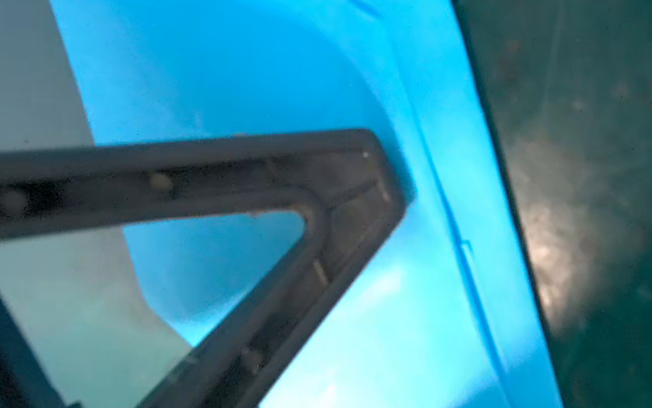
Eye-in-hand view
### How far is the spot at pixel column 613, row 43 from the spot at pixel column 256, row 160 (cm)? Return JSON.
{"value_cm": 5.1}

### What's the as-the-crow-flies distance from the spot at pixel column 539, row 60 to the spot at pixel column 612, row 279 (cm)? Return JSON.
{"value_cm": 3.2}

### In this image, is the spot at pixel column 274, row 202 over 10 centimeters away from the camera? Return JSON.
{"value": false}

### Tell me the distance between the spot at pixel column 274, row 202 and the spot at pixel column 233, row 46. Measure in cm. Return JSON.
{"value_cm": 3.9}

